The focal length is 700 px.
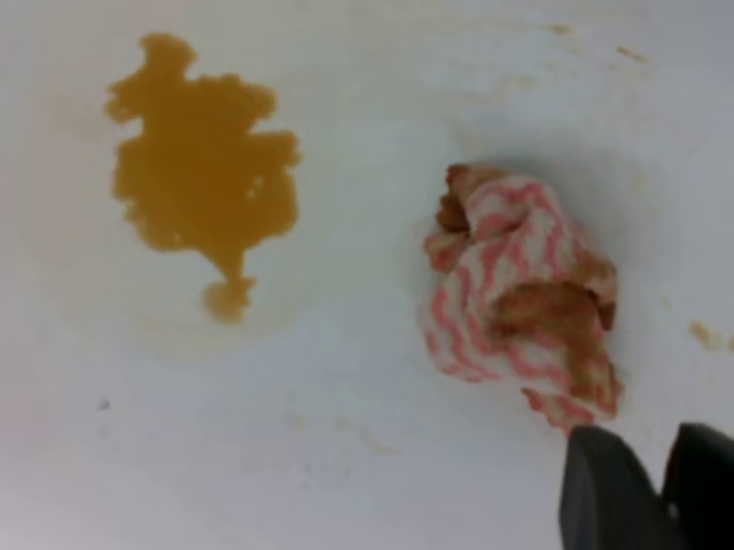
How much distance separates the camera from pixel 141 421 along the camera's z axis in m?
0.40

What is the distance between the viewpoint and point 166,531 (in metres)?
0.39

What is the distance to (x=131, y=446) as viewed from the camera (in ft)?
1.29

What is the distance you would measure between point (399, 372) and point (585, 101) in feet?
0.60

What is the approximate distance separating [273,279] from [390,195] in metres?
0.08

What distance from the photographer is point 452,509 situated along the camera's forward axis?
0.37 metres

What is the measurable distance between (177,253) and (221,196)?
4.1 cm

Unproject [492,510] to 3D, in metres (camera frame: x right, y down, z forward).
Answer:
(0.073, 0.114, 0.371)

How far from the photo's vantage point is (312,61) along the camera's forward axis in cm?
39.5

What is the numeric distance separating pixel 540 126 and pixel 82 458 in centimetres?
31.7

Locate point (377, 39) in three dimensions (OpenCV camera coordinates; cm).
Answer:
(1.3, -14.5, 39.6)

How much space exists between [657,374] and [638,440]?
0.121 feet

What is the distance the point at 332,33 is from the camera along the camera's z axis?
39.7 cm

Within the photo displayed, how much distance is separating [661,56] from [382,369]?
0.779ft

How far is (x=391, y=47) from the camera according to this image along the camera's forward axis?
39.6 centimetres

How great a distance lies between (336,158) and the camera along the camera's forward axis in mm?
400

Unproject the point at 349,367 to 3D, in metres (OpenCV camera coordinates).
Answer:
(-0.003, 0.040, 0.389)

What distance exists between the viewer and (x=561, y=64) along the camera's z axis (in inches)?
15.47
